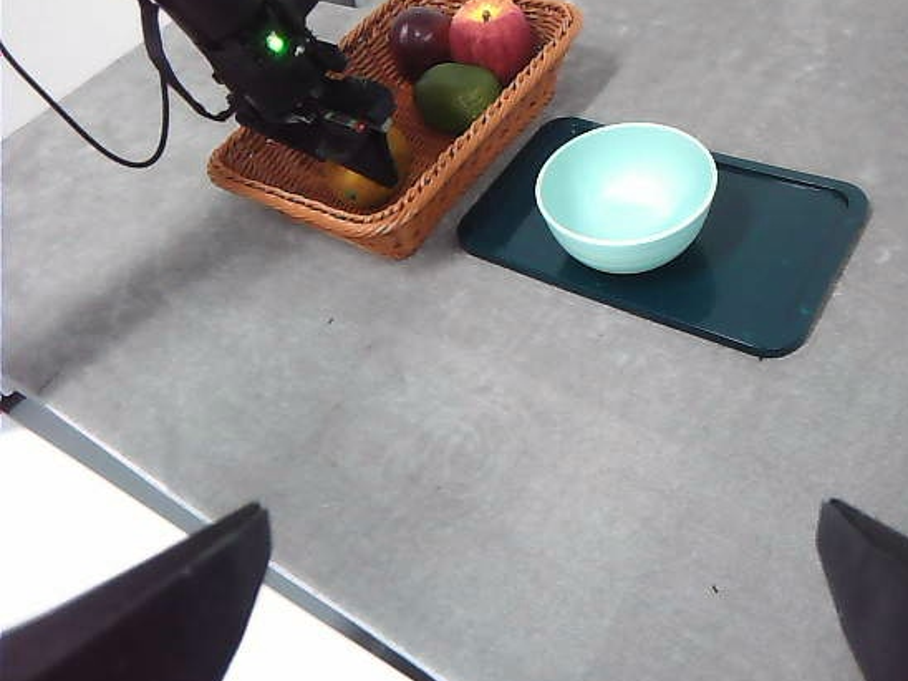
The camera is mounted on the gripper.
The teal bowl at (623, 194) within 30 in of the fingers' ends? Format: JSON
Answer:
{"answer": true}
